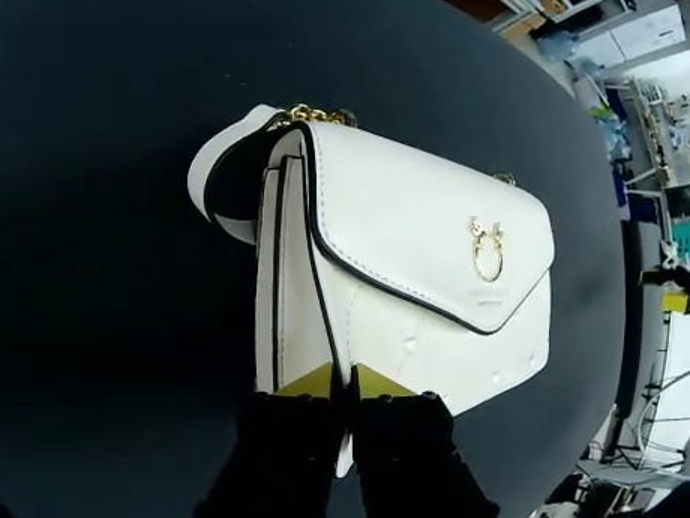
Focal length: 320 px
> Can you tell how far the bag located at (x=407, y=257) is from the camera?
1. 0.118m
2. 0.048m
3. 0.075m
1
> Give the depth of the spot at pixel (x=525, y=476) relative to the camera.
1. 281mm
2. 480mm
1
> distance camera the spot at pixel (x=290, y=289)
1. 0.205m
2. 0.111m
2
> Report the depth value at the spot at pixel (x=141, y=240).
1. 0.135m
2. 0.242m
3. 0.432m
1
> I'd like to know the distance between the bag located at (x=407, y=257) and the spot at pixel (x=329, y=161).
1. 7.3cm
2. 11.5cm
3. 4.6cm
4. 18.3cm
3
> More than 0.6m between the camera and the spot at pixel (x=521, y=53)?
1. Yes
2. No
2
